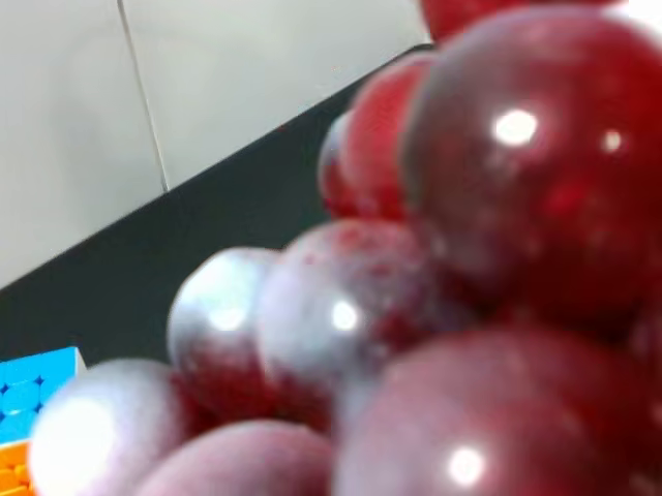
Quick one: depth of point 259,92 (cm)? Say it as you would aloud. fifty-eight centimetres
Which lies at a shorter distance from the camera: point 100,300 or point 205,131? point 100,300
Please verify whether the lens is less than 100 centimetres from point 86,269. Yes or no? yes
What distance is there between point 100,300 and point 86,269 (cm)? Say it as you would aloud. four centimetres
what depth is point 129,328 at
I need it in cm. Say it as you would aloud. forty-four centimetres
